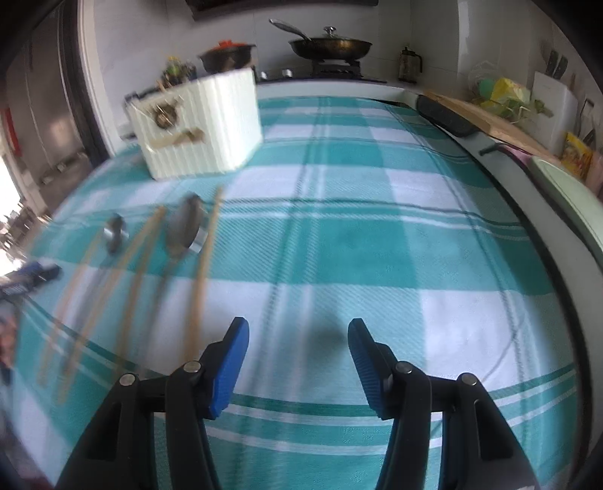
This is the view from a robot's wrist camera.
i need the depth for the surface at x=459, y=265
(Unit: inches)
The distance from the camera to the surface at x=459, y=265 is 6.0in.

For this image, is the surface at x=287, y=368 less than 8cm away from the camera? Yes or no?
No.

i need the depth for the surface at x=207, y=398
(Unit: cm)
Looking through the camera, the surface at x=207, y=398 is about 6.2cm away.

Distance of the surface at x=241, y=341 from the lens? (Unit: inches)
Relative to the camera, the surface at x=241, y=341 sits at a depth of 4.1in.

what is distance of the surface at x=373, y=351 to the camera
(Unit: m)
Along the camera's viewing axis, the surface at x=373, y=351 is 0.086m out.

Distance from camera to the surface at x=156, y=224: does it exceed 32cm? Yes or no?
No.

